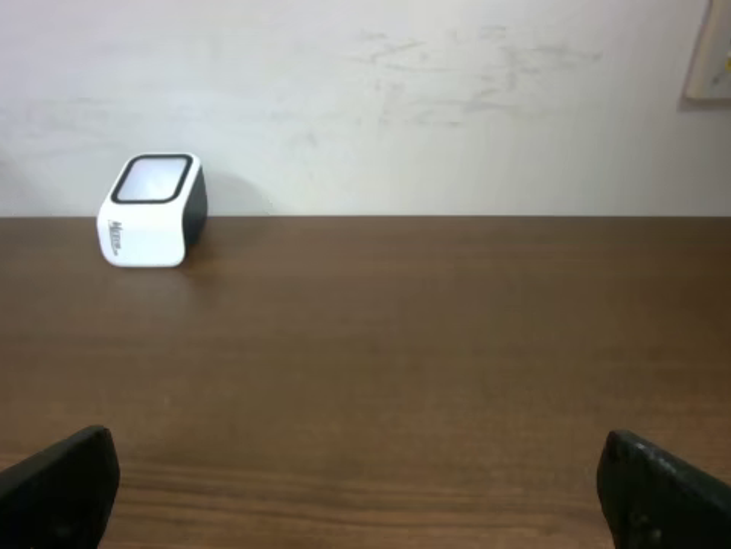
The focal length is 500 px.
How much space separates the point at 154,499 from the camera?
10.95 inches

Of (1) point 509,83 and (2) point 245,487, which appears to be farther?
(1) point 509,83

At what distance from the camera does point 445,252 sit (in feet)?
1.80

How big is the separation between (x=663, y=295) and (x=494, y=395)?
23.5 centimetres

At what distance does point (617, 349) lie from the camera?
1.308 feet

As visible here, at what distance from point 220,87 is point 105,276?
0.25m

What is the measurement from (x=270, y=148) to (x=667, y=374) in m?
0.47

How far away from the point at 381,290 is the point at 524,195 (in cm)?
26.6

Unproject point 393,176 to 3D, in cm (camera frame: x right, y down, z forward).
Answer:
(3.5, -12.3, 61.8)

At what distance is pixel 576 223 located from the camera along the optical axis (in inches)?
24.21

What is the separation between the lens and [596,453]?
307 millimetres

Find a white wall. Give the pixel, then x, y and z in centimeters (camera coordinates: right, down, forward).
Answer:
(405,92), at (4.6, -21.0, 56.9)

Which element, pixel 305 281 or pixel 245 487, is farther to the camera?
pixel 305 281

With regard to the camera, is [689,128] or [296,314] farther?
[689,128]

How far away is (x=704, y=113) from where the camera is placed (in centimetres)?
57.8

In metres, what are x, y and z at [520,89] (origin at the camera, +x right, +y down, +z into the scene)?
(0.177, -0.212, 0.566)

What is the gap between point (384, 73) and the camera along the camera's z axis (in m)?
0.56

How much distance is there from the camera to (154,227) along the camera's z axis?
0.50 m
